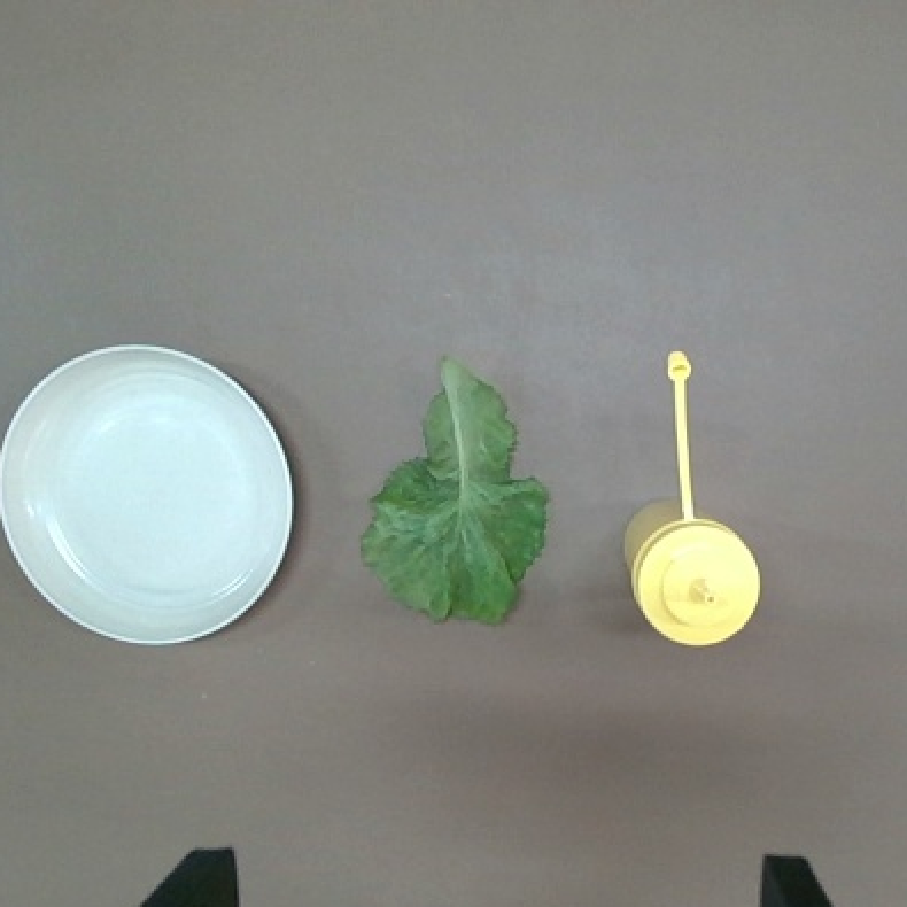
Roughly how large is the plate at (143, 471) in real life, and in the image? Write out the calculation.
True size ≈ 19.9 cm
Edge pixels: (37, 386), (253, 602)
Size in the image = √((253 - 37)² + (602 - 386)²) = 305 px
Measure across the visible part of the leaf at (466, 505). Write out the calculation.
True size ≈ 14.1 cm
Edge pixels: (416, 606), (508, 422)
Size in the image = √((508 - 416)² + (606 - 422)²) = 206 px
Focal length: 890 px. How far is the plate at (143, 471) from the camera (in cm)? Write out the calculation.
Distance = focal length × true size / size in the image = 890 × 19.9 / 305 = 58.1 cm
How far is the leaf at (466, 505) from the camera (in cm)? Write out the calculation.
Distance = focal length × true size / size in the image = 890 × 14.1 / 206 = 60.9 cm
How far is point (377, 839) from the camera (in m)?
0.639
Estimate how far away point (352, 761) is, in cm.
63.2
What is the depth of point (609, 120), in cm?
57.0
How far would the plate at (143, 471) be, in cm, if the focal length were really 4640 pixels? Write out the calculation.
Distance = focal length × true size / size in the image = 4640 × 19.9 / 305 = 302.7 cm
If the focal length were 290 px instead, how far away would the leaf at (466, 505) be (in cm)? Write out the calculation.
Distance = focal length × true size / size in the image = 290 × 14.1 / 206 = 19.8 cm
